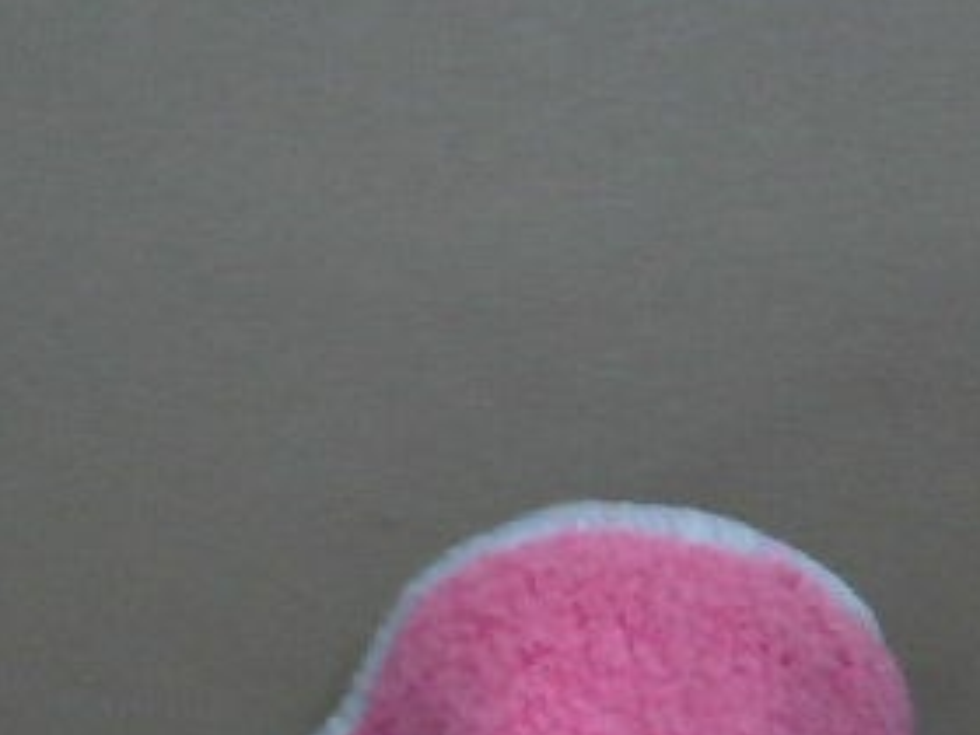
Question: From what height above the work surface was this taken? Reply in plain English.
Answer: The camera is 19.1 cm above the work surface.

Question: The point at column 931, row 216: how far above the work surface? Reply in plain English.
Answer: The point at column 931, row 216 is 0.0 cm above the work surface.

